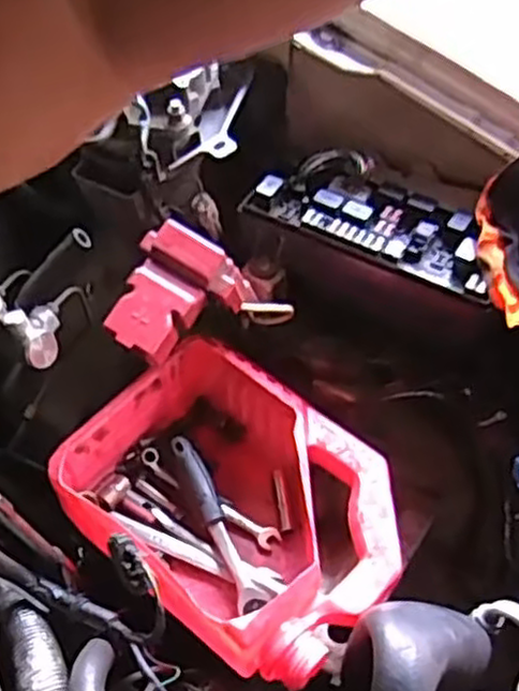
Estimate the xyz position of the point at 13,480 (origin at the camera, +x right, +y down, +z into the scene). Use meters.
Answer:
(-0.247, 0.136, 0.755)

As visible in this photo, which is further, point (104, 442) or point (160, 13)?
point (104, 442)

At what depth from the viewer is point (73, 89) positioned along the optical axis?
0.338 meters

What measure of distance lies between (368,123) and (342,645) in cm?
44.7

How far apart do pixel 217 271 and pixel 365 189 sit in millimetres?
160

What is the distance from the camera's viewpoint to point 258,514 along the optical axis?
0.697 metres

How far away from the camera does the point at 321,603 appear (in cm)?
57.6

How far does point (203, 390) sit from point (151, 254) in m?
0.183

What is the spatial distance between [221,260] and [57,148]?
24.7 cm

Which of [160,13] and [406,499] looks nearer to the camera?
[160,13]

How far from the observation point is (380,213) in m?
0.666

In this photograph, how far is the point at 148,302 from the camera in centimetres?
59.1

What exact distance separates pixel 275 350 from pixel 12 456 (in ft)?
0.927

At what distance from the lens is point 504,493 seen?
0.626 meters

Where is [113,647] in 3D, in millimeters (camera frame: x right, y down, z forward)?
(-110, 224, 538)

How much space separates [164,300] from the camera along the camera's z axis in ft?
1.938

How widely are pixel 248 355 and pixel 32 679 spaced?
1.115 feet

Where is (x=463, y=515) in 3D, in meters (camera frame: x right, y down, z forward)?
(0.195, 0.164, 0.722)

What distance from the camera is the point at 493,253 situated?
2.028ft

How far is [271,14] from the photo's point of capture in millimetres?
302
